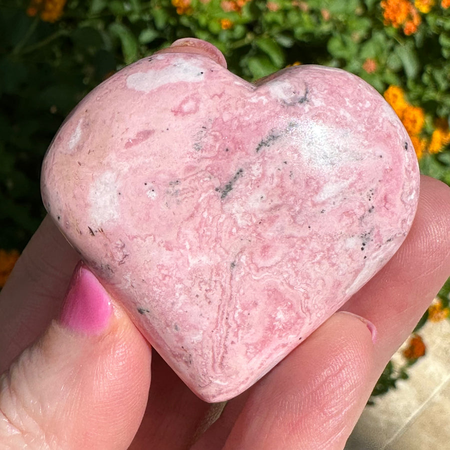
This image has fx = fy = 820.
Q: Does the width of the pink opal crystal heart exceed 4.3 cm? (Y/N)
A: Y
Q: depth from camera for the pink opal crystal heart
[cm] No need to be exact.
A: The camera sees the pink opal crystal heart at a depth of 14 cm.
